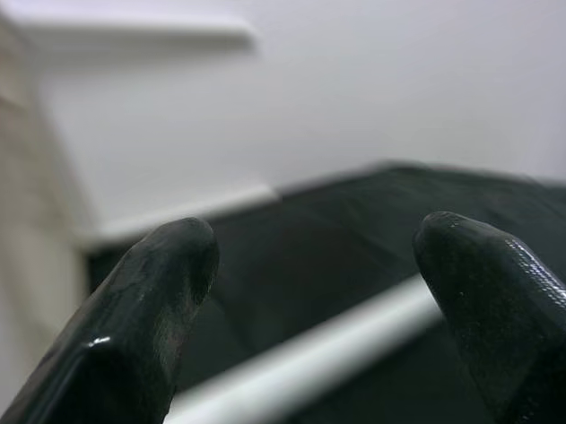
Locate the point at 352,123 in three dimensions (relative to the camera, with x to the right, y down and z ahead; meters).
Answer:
(0.160, -0.206, 0.844)

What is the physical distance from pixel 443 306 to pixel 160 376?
0.065m

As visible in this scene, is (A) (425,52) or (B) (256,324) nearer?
(B) (256,324)

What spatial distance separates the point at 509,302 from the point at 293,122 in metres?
0.762

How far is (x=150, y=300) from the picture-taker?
6.3 centimetres

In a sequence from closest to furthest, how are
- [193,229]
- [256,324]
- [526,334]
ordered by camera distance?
1. [526,334]
2. [193,229]
3. [256,324]

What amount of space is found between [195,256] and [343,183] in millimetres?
801

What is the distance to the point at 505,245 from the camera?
0.072 m

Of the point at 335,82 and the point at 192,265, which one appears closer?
the point at 192,265

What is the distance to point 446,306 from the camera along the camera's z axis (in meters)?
0.087

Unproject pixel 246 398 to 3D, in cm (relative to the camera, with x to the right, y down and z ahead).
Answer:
(-2.6, 13.2, 25.9)

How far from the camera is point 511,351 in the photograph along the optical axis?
0.064m

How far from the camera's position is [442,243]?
0.087 metres

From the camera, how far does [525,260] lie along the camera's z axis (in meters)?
0.067

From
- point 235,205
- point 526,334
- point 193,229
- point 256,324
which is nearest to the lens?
point 526,334

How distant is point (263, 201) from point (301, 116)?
0.666 ft

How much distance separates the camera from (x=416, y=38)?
0.848 meters

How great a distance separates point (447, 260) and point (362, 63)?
2.719ft

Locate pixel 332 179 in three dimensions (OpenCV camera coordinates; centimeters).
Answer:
(11.5, -7.5, 85.2)

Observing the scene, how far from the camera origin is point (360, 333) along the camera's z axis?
12.62 inches

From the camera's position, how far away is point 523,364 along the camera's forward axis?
6.2cm
